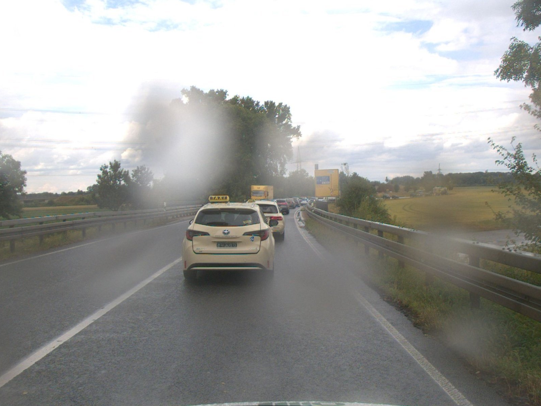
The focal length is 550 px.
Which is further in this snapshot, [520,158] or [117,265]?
[117,265]

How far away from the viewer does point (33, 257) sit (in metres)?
14.2

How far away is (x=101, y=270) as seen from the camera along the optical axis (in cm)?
1190

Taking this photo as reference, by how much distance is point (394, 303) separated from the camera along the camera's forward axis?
8137 millimetres

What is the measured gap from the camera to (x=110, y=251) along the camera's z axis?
637 inches

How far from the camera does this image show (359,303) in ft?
26.9

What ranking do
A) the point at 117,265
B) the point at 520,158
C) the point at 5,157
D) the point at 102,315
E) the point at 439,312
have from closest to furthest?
the point at 439,312
the point at 102,315
the point at 520,158
the point at 117,265
the point at 5,157

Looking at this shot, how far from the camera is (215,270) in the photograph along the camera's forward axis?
9.64m

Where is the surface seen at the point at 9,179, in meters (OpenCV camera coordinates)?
(-23.24, -2.00, 48.66)

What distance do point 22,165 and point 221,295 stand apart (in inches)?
1916

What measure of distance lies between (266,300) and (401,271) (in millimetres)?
3396

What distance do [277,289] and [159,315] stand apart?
2713mm

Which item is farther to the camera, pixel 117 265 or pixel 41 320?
pixel 117 265

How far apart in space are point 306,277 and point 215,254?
2.15 m

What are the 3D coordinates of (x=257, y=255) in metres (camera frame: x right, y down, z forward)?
(-0.23, 0.90, 9.71)

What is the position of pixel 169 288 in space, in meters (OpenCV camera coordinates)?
(-1.76, 1.42, 9.59)

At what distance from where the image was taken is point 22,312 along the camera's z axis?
750 centimetres

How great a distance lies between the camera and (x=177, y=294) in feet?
31.0

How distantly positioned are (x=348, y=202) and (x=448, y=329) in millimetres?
27386

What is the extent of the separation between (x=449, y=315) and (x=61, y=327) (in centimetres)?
477

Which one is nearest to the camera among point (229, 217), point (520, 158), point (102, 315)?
point (102, 315)

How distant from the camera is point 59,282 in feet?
33.5

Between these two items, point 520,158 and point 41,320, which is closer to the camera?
point 41,320
